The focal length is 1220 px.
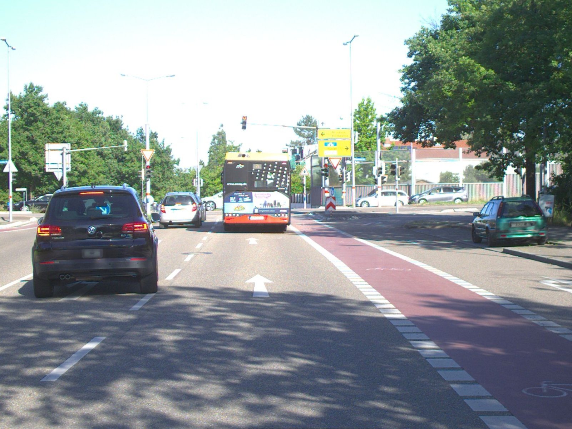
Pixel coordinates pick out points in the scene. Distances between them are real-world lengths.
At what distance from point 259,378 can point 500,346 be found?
129 inches

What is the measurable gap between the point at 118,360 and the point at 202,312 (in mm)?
4450

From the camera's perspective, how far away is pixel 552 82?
38.2 meters

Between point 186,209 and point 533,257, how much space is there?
2558 centimetres

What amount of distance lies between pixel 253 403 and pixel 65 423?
151cm

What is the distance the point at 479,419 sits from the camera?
28.0 ft

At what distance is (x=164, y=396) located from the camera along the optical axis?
9.33 metres

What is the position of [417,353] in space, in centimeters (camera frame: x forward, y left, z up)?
(1202, -129, -136)

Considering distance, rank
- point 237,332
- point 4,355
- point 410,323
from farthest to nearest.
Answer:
point 410,323, point 237,332, point 4,355

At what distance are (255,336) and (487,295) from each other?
6.32m

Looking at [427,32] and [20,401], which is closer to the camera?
[20,401]

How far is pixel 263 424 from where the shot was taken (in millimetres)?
8290

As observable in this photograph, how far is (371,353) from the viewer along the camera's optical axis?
12.0 m

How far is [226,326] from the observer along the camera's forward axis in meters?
14.3

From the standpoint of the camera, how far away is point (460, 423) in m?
8.31

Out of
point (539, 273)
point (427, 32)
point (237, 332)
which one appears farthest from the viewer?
point (427, 32)

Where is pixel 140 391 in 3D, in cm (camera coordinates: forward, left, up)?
(962, 114, -138)

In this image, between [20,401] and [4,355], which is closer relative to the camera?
[20,401]

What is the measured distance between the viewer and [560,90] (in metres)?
38.4

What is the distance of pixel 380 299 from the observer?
17.8m

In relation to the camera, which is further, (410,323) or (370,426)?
(410,323)

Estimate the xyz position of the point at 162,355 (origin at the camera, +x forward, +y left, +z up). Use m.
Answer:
(11.66, 1.17, -1.33)

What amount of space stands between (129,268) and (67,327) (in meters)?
3.32
